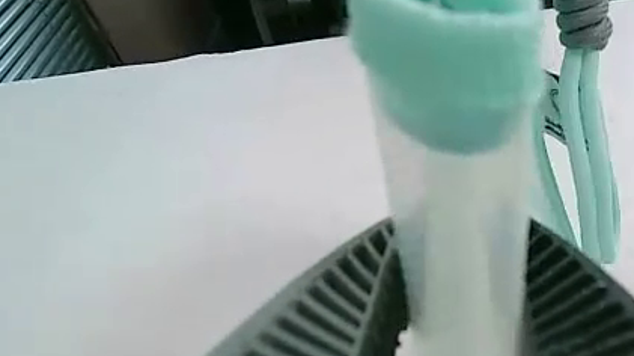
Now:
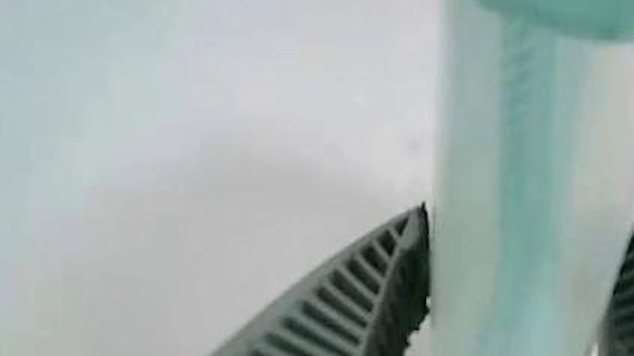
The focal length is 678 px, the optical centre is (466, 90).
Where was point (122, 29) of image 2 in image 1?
[129, 120]
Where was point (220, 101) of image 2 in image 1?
[226, 180]
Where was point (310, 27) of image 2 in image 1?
[308, 101]
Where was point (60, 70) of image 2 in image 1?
[72, 165]
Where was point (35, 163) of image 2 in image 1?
[53, 258]
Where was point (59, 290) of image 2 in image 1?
out of view
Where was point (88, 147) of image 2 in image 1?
[102, 237]
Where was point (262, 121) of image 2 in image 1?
[268, 195]
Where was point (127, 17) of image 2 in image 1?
[132, 107]
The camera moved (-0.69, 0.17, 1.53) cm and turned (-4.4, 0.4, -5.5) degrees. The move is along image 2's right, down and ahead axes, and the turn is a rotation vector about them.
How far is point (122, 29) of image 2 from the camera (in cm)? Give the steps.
Same point in image 1: (129, 120)
Lens distortion: small
With the camera's turn undone = (129, 120) rotated by (4.4, -0.4, 5.5) degrees = (124, 35)
Parallax in y = 35 - 29 = 6 px, too small to triangulate
Depth by eye ≈ 40.2 cm
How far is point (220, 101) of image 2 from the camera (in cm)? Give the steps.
Same point in image 1: (226, 180)
Lens distortion: small
With the camera's turn undone = (226, 180) rotated by (4.4, -0.4, 5.5) degrees = (217, 104)
Parallax in x = 217 - 220 = -3 px, too small to triangulate
Depth by eye ≈ 33.9 cm
